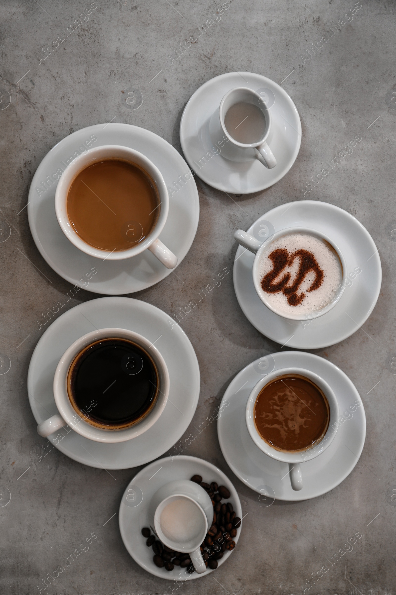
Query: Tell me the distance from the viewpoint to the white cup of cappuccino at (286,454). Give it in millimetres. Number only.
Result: 436
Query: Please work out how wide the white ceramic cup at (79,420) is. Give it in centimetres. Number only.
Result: 9.8
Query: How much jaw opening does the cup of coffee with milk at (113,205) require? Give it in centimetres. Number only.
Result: 10.3
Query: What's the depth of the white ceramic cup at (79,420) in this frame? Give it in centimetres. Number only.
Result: 41.3
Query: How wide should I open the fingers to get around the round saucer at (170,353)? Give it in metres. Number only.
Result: 0.167
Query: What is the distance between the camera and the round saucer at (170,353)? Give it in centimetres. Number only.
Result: 45.7
